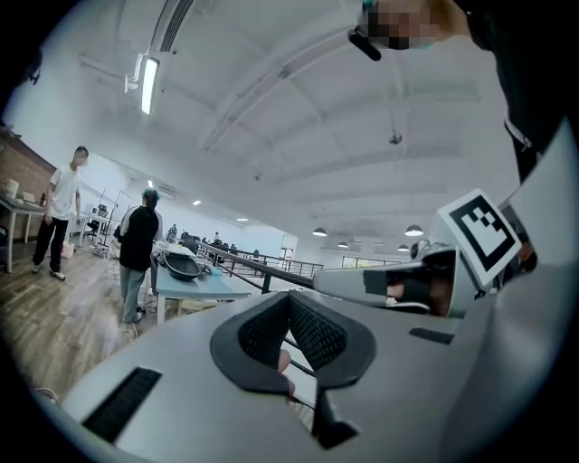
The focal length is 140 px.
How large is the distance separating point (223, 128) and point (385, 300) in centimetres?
347.5

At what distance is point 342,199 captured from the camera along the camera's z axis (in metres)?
4.592

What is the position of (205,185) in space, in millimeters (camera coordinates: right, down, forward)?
(-2211, -1129, 3267)

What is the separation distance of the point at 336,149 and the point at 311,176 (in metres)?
1.236

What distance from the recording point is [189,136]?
2.531 m

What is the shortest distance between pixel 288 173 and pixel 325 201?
183.2 centimetres

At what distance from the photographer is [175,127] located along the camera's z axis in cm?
221.1

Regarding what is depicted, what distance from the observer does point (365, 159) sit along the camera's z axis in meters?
2.917

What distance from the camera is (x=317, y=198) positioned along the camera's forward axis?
16.971ft

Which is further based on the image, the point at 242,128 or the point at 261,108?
the point at 242,128

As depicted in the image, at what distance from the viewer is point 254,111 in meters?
2.097

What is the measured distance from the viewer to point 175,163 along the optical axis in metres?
2.586

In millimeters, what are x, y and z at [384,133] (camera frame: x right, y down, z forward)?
(1932, -1890, 2064)

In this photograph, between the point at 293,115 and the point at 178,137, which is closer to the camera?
the point at 293,115

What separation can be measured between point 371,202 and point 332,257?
2894mm

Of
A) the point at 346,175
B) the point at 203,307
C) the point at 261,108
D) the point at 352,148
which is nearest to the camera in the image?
the point at 203,307

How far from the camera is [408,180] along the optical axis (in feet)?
9.738

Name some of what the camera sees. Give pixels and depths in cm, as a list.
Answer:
- white vaulted ceiling (298, 108): 199.2 cm
